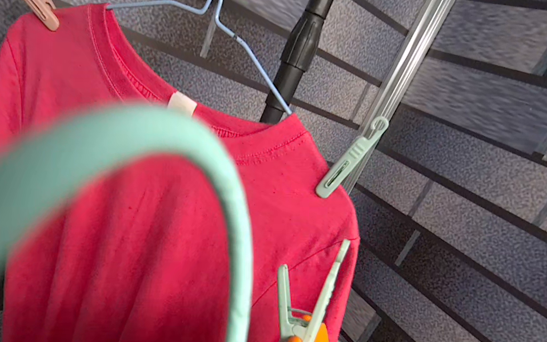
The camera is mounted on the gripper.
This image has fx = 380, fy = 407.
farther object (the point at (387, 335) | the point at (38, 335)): point at (387, 335)
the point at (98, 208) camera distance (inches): 16
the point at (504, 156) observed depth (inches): 27
